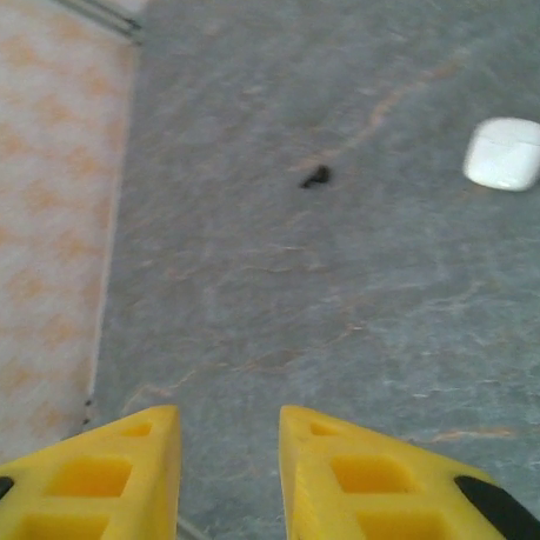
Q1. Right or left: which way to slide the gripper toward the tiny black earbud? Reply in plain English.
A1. Right, no doubt.

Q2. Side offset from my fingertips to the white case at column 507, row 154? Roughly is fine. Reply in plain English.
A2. 7 inches right.

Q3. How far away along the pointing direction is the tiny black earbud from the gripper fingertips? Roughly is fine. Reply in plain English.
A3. Around 14 inches to go.

